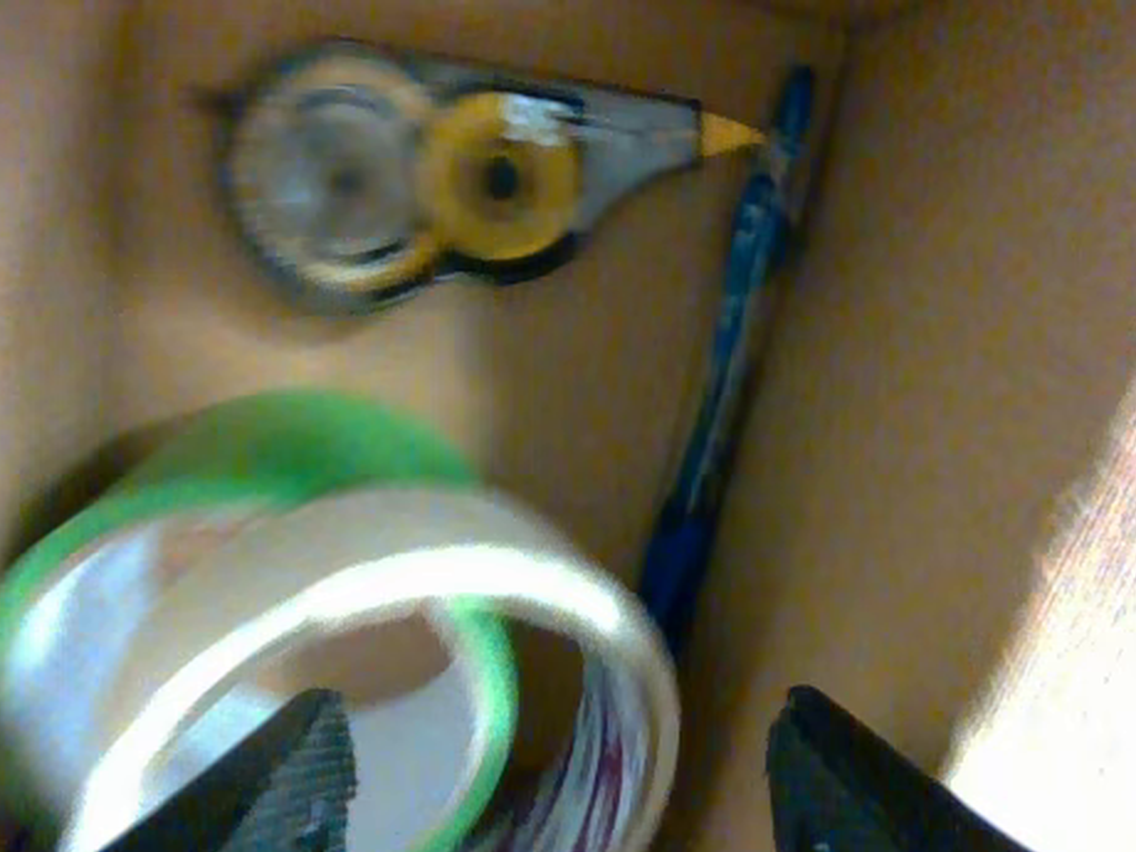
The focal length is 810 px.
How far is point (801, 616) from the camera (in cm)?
13.1
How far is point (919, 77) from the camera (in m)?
0.126
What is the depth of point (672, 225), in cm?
16.2
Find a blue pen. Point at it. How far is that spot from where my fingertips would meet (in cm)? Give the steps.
Where the fingertips would meet: at (566, 730), depth ≈ 9.5 cm
Blue pen: at (761, 221), depth ≈ 15.6 cm
Forward = object depth − fingertip depth = 15.6 − 9.5 = 6.1 cm
Right of the fingertips ≈ 3.8 cm
Down from the fingertips ≈ -7.8 cm
Total distance = √(forward² + right² + down²) = √(6.1² + 3.8² + (-7.8)²) = 10.6 cm
